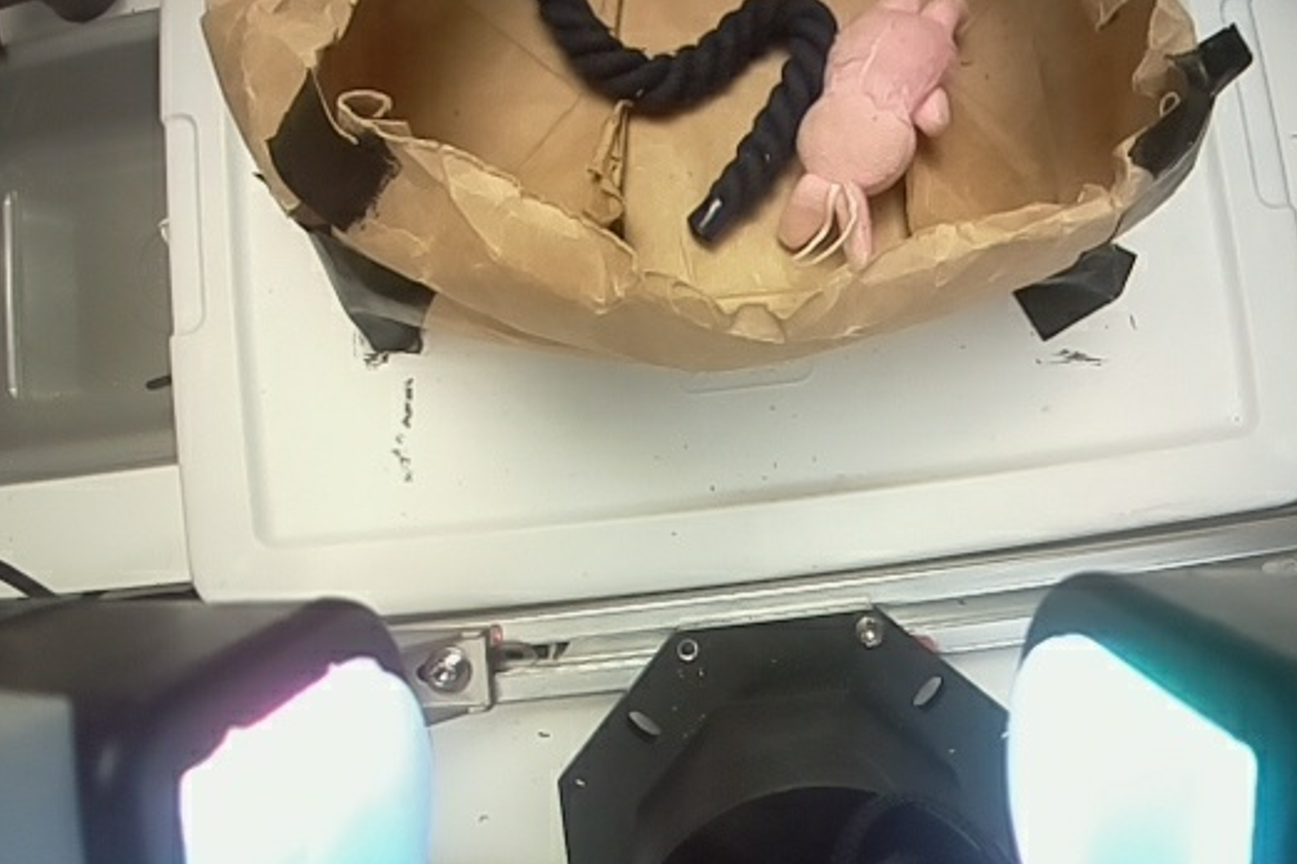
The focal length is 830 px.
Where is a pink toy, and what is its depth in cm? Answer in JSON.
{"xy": [892, 58], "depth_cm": 25.6}
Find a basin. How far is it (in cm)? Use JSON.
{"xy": [51, 275], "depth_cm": 33.3}
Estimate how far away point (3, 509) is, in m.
0.302
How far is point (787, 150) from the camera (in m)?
0.280
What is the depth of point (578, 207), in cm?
28.8
